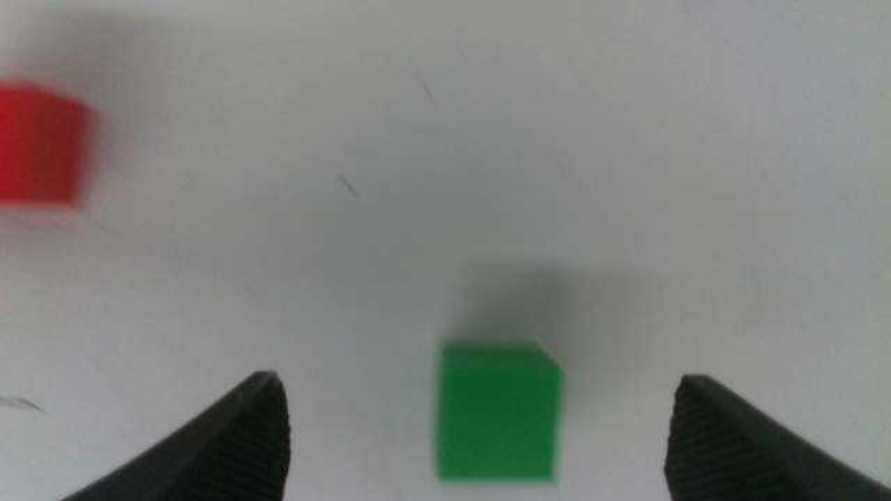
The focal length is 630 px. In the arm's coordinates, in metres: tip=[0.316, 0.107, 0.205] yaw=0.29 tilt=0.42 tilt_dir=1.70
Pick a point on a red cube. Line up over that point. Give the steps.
Red cube: pixel (45, 118)
Where the gripper would land: (432, 346)
Gap right in the image ≈ -0.164 m
Gap up in the image ≈ 0.098 m
Image right, in the arm's axes = (cos(yaw), sin(yaw)) = (cos(0.29), sin(0.29)) = (0.958, 0.286)
Image up, in the arm's axes = (-sin(yaw), cos(yaw)) = (-0.286, 0.958)
Move = gap right * image right + gap up * image up = -0.164 * (0.958, 0.286) + 0.098 * (-0.286, 0.958) = (-0.185, 0.047) m
New position = tip + move = (0.316, 0.107) + (-0.185, 0.047) = (0.131, 0.154) m
Length of the move = sqrt((-0.185)^2 + 0.047^2) = 0.191 m
Lined up before moving (within 0.02 m)? 0.191 >= 0.02, so no
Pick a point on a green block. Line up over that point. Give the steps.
Green block: pixel (499, 380)
Where the gripper would land: (432, 346)
Gap right in the image ≈ 0.024 m
Gap up in the image ≈ -0.010 m
Image right, in the arm's axes = (cos(yaw), sin(yaw)) = (cos(0.29), sin(0.29)) = (0.958, 0.286)
Image up, in the arm's axes = (-sin(yaw), cos(yaw)) = (-0.286, 0.958)
Move = gap right * image right + gap up * image up = 0.024 * (0.958, 0.286) + (-0.010) * (-0.286, 0.958) = (0.026, -0.003) m
New position = tip + move = (0.316, 0.107) + (0.026, -0.003) = (0.342, 0.104) m
Length of the move = sqrt(0.026^2 + (-0.003)^2) = 0.026 m
Lined up before moving (within 0.02 m)? 0.026 >= 0.02, so no
